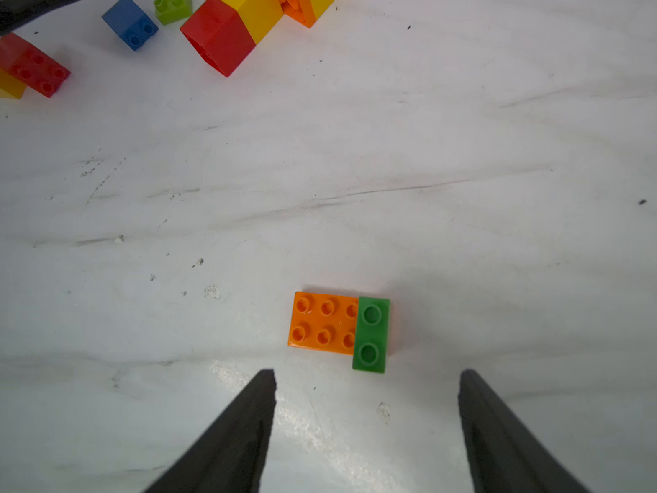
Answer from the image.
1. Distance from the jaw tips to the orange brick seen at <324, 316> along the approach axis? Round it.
Close to 7 centimeters.
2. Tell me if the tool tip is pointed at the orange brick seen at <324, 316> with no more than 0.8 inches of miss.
Nope.
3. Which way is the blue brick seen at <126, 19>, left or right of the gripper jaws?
Left.
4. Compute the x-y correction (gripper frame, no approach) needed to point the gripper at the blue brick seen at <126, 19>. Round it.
To center the blue brick seen at <126, 19> on the tool axis, the gripper moves 22 centimeters to the left and 14 centimeters up.
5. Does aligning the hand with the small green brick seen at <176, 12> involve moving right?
Nope.
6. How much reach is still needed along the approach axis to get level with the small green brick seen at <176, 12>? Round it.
26 centimeters from the fingertips.
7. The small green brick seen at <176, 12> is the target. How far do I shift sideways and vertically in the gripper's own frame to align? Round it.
You'd move 18 centimeters to the left and 14 centimeters up.
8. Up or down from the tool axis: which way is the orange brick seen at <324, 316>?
In the gripper frame, pointing straight at the orange brick seen at <324, 316> requires the gripper to move down.
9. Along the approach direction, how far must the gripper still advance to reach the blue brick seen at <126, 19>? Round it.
Roughly 25 centimeters.
